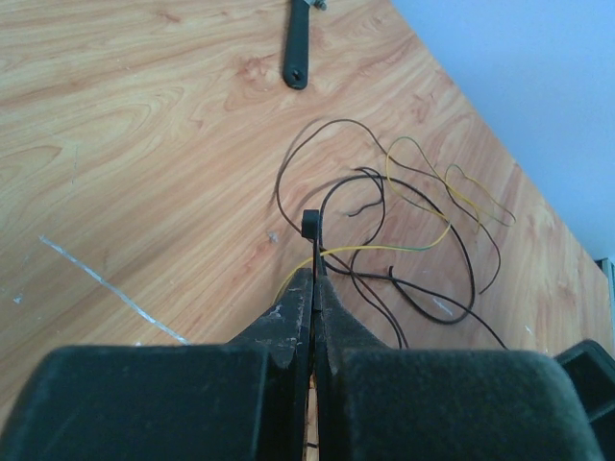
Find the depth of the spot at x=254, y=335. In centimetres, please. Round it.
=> 8 centimetres
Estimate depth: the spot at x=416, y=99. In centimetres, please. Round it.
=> 47 centimetres
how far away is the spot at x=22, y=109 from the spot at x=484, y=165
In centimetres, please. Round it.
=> 50 centimetres
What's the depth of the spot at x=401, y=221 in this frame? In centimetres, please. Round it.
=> 34 centimetres
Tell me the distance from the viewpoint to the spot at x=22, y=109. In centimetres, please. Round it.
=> 19 centimetres
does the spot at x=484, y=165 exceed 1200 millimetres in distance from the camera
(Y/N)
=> N
